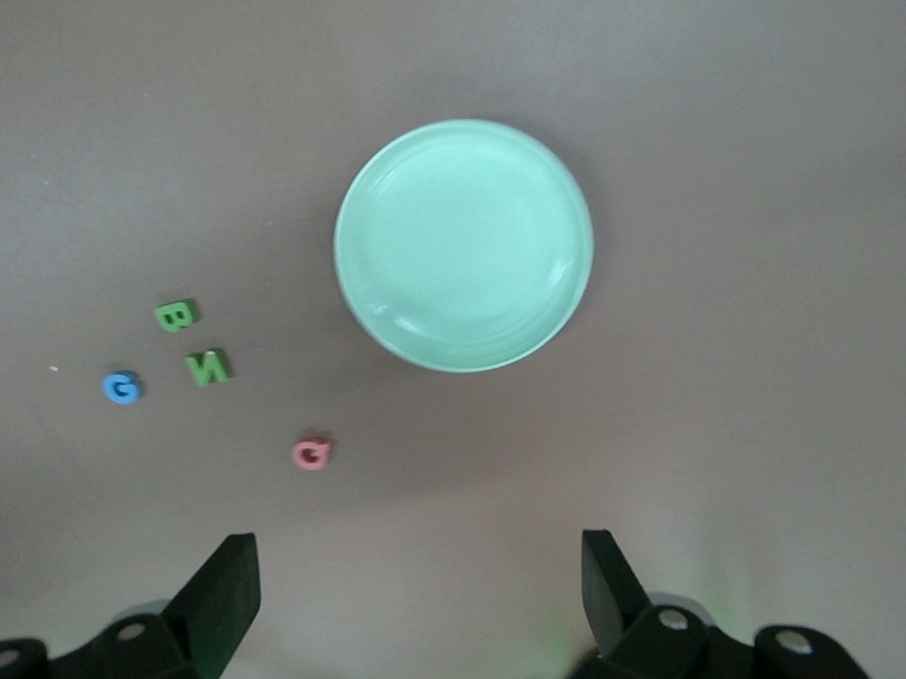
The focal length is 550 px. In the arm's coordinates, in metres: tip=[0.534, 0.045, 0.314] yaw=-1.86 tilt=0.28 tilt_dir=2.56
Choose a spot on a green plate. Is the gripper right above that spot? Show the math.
Green plate: pixel (463, 246)
Going straight down, the gripper lands at: (469, 272)
Error right in the picture ~ -0.005 m
Error up in the picture ~ 0.020 m
Picture right, in the arm's axes = (cos(yaw), sin(yaw)) = (cos(-1.86), sin(-1.86)) = (-0.285, -0.958)
Picture up, in the arm's axes = (-sin(yaw), cos(yaw)) = (0.958, -0.285)
Move = error right * picture right + error up * picture up = -0.005 * (-0.285, -0.958) + 0.020 * (0.958, -0.285) = (0.021, -0.001) m
Goal = tip + move = (0.534, 0.045) + (0.021, -0.001) = (0.555, 0.044) m
Distance to move = sqrt(0.021**2 + (-0.001)**2) = 0.021 m
Lined up (within 0.02 m)? 0.021 >= 0.02, so no
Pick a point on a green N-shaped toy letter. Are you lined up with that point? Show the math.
Green N-shaped toy letter: pixel (208, 367)
Going straight down, the gripper lands at: (469, 272)
Error right in the picture ~ -0.239 m
Error up in the picture ~ -0.089 m
Picture right, in the arm's axes = (cos(yaw), sin(yaw)) = (cos(-1.86), sin(-1.86)) = (-0.285, -0.958)
Picture up, in the arm's axes = (-sin(yaw), cos(yaw)) = (0.958, -0.285)
Move = error right * picture right + error up * picture up = -0.239 * (-0.285, -0.958) + (-0.089) * (0.958, -0.285) = (-0.017, 0.254) m
Goal = tip + move = (0.534, 0.045) + (-0.017, 0.254) = (0.517, 0.299) m
Distance to move = sqrt((-0.017)**2 + 0.254**2) = 0.255 m
Lined up (within 0.02 m)? 0.255 >= 0.02, so no
